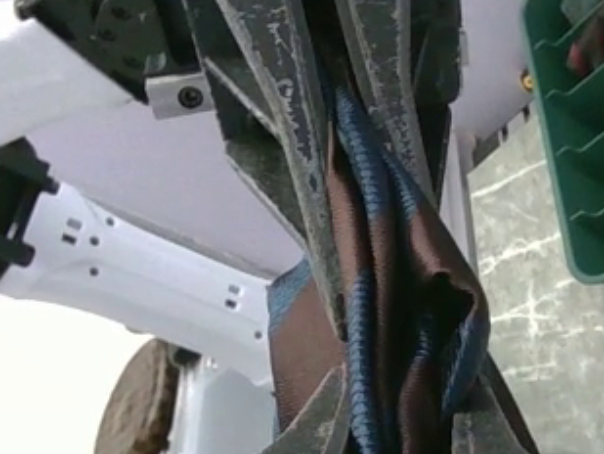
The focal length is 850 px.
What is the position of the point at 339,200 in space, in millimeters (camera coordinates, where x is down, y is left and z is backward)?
(-4, -7, -143)

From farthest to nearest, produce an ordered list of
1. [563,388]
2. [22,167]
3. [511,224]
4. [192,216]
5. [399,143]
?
[192,216], [511,224], [563,388], [22,167], [399,143]

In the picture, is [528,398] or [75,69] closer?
[75,69]

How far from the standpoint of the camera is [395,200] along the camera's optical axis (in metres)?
0.138

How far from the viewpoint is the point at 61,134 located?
873 mm

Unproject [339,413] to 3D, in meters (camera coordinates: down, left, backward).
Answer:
(0.026, -0.005, -0.117)

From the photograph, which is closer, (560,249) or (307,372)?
(307,372)

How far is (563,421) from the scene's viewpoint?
0.550 meters

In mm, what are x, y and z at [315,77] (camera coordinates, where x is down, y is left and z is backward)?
(-27, -3, -156)

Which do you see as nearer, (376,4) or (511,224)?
(376,4)

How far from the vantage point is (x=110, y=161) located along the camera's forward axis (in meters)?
0.891

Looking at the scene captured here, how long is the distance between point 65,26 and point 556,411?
401mm

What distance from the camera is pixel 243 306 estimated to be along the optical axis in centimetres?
56.6

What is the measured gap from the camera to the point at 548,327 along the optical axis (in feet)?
1.979

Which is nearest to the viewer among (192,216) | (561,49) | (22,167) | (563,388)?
(22,167)

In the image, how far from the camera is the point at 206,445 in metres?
1.047

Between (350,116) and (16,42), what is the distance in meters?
0.231

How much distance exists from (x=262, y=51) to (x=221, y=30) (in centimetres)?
3.2

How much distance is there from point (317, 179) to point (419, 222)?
0.025 m

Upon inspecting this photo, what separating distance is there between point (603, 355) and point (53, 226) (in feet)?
1.155

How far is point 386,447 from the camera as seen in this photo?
0.372 ft

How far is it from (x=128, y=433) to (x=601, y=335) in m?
1.325

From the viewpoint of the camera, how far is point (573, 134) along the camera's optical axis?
569 mm
